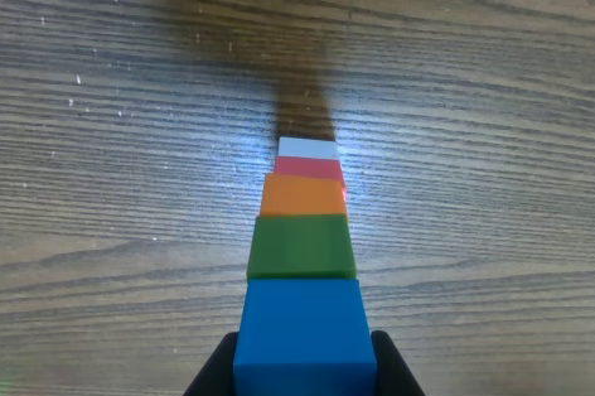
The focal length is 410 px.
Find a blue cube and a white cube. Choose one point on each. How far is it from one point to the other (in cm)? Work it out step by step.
Blue cube: at (304, 334), depth ≈ 8.2 cm
White cube: at (308, 149), depth ≈ 17.8 cm
Gap across the image ≈ 5.6 cm
Depth gap = 17.8 - 8.2 = 9.6 cm
Straight-line distance = sqrt(gap across the image^2 + depth gap^2) = sqrt(5.6^2 + 9.6^2) = 11.1 cm
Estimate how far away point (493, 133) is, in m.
0.18
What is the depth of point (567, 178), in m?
0.20
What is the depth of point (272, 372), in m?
0.08
